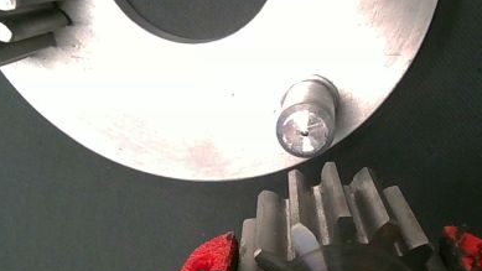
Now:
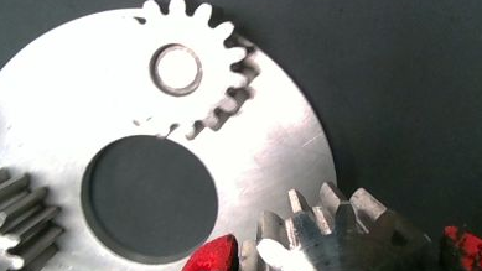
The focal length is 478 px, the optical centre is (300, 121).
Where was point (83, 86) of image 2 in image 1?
out of view
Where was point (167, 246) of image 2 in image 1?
[209, 26]
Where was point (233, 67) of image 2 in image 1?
out of view
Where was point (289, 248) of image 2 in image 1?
moved
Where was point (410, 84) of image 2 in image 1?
out of view
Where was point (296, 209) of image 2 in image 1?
on the gripper
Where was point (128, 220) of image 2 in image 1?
out of view
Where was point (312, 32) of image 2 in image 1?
out of view
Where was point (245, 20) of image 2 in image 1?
out of view
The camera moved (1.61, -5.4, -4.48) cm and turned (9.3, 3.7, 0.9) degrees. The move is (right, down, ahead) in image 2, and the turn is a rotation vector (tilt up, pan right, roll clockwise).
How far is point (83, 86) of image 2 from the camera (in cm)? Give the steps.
In image 1: out of view, so can't triangulate
Depth by eye ≈ 16.8 cm
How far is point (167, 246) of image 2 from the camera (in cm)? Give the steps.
In image 1: (209, 26)
Lens distortion: small
With the camera's turn undone = (209, 26) rotated by (-9.3, -3.7, -0.9) degrees = (178, 106)
Disparity in y = 106 - 246 = -140 px
Pixels from centre = 106 - 121 = -15 px
Depth = (focal length · move down - pixels from centre · move ahead) / disparity = (478 · (-5.4) - (-15) · (-4.48)) / (-140) = (-2581.2 - 67.2) / (-140) = -2648.4 / (-140) = 18.9 cm
